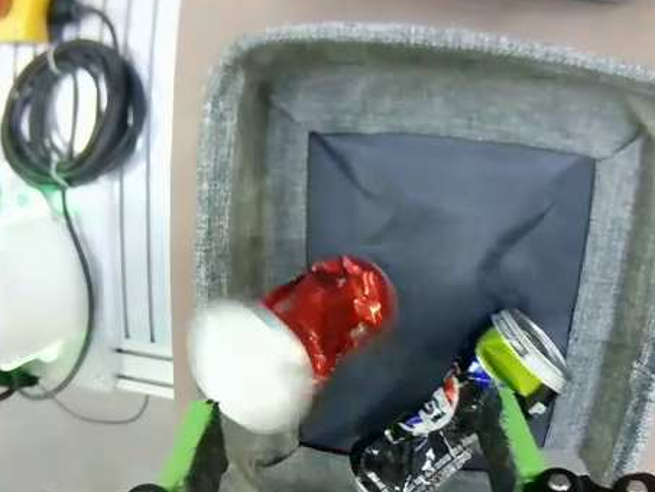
<question>Checking: how far is the dark can at (451, 421) from my camera right now?</question>
<answer>roughly 270 millimeters</answer>
<question>How much farther from the camera is pixel (23, 129) than pixel (514, 107)?</question>
<answer>roughly 209 millimeters</answer>
<question>Could you check which is nearer to the camera, the red can at (323, 327) or pixel (88, 336)?</question>
<answer>the red can at (323, 327)</answer>
<question>What's the 3D distance the dark can at (451, 421) to the red can at (323, 327)?</question>
<answer>roughly 94 millimeters</answer>
<question>From the camera's point of view, which is nearer: pixel (112, 174) or pixel (652, 149)?</question>
<answer>pixel (652, 149)</answer>
<question>How far back from the lens is pixel (395, 410)?</question>
<answer>roughly 312 millimeters</answer>
<question>Pixel (609, 148) is how far from the camera?</question>
<answer>roughly 252 millimeters</answer>
